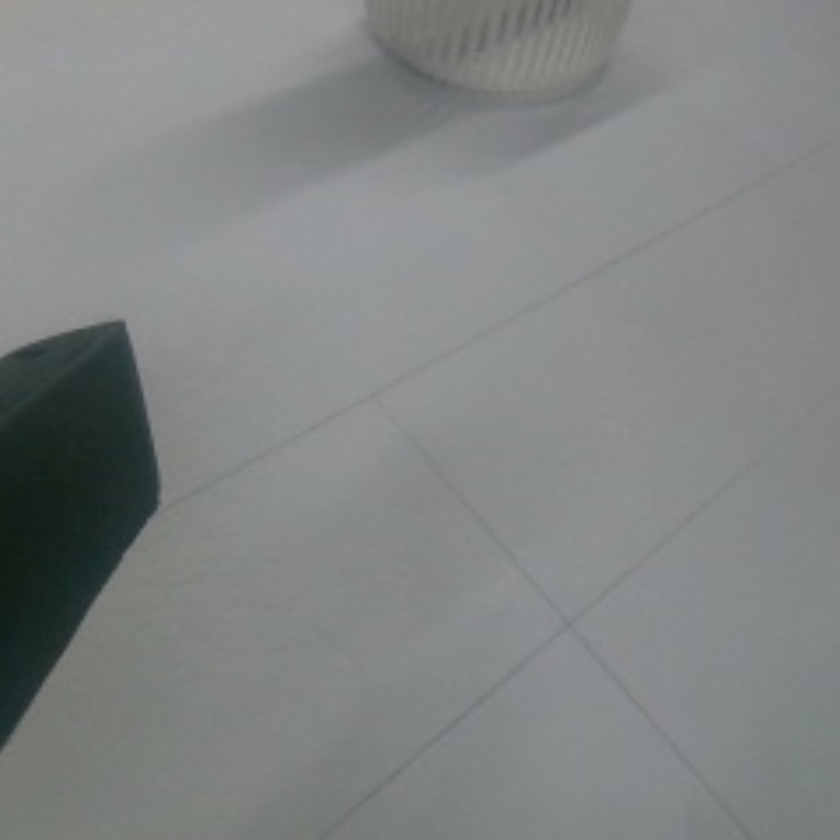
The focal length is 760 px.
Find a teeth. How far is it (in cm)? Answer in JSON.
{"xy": [526, 47], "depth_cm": 32.1}
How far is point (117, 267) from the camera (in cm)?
25.1
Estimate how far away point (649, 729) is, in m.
0.203
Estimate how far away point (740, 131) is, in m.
0.367
